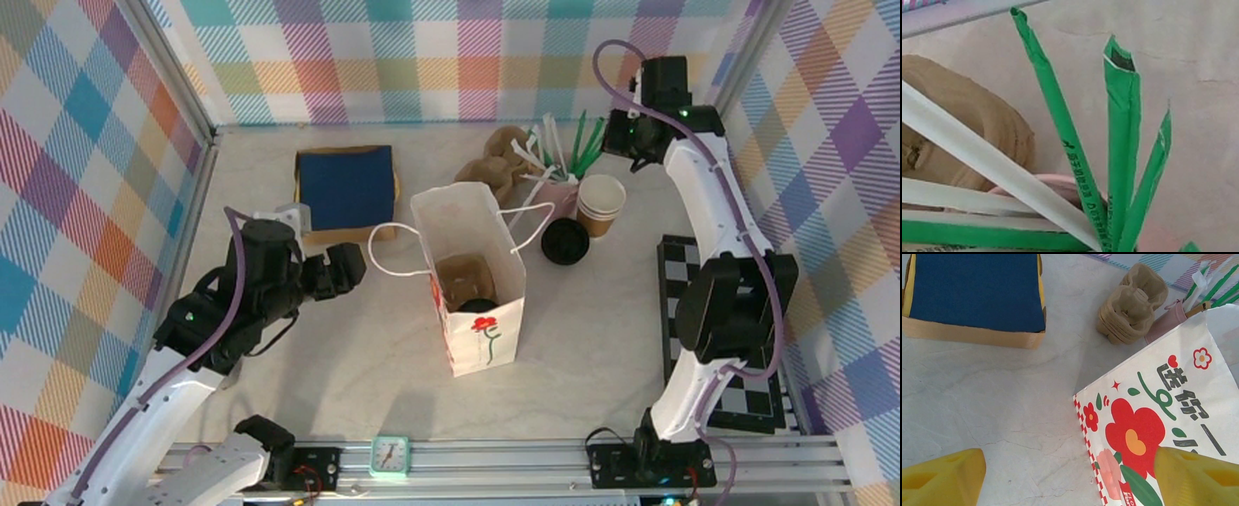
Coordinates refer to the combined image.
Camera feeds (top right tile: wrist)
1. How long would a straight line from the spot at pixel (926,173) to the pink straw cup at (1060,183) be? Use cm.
13.4 cm
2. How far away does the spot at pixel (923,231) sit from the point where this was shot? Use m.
0.199 m
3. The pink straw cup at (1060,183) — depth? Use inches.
9.4 in
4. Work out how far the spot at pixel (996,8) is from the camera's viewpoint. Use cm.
44.0 cm
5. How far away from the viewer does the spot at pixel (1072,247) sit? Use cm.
24.5 cm
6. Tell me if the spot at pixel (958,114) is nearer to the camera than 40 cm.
yes
